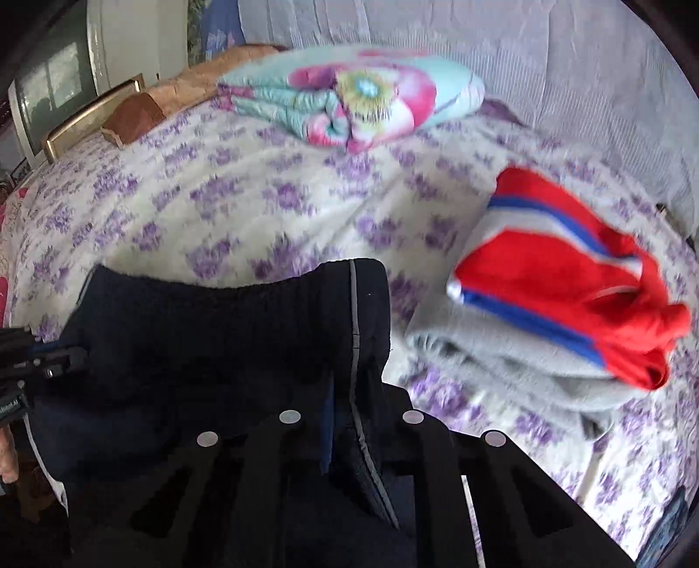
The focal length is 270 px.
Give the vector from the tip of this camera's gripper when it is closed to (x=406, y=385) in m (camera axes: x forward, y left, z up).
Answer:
(0.049, -0.038, -0.025)

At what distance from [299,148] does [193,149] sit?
17.8 centimetres

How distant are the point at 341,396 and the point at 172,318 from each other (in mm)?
125

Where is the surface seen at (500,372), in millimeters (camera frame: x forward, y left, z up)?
(167, -108, -54)

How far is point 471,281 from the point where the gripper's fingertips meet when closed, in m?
0.088

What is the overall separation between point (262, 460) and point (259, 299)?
3.73 inches

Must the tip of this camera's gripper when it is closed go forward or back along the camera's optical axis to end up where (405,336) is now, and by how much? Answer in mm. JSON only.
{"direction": "forward", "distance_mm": 65}

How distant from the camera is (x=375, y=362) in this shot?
4.10 inches

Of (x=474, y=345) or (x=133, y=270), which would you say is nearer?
(x=474, y=345)

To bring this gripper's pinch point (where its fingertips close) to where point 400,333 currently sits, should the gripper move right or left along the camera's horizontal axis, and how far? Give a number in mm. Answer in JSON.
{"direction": "right", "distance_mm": 36}

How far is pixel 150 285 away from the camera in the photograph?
0.168 metres

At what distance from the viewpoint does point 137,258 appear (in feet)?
0.677

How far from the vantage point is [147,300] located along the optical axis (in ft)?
0.514

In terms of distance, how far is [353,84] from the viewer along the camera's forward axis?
0.257 meters

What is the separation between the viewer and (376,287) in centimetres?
11.2

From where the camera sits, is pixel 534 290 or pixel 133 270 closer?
pixel 534 290

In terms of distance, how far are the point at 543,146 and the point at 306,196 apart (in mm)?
506

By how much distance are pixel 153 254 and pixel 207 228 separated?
2.48 inches

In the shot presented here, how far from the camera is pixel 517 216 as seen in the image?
0.163 m

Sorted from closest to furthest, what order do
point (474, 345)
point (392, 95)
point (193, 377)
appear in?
point (193, 377) → point (474, 345) → point (392, 95)

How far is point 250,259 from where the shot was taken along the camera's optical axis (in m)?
0.214

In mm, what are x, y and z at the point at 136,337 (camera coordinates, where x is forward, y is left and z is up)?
(140, 148, -27)

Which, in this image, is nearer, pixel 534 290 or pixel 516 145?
pixel 534 290

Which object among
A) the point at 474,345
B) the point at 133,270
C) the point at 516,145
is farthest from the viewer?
the point at 516,145

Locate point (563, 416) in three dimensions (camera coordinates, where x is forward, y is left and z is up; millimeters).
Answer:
(155, -176, -99)

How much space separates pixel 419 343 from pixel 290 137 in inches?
12.97

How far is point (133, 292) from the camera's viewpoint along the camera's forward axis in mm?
162
